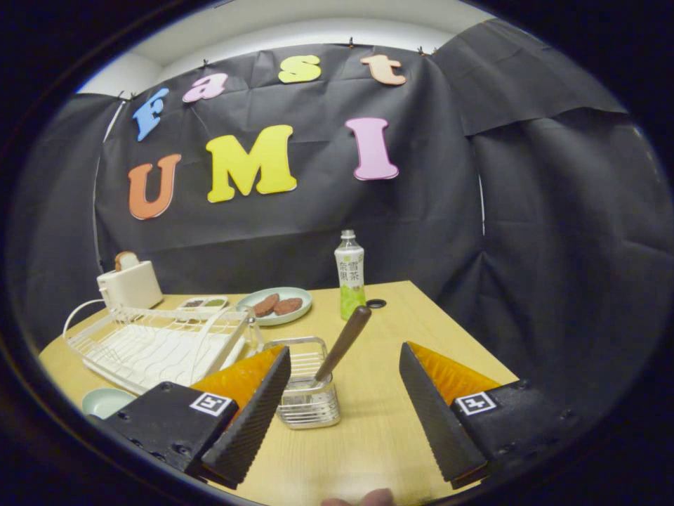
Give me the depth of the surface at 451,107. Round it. ~70 centimetres
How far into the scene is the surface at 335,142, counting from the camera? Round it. ~74 centimetres
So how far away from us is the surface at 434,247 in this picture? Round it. ~83 centimetres
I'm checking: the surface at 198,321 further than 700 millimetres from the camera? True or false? false
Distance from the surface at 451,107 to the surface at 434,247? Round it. ~75 centimetres
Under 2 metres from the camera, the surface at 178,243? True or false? true
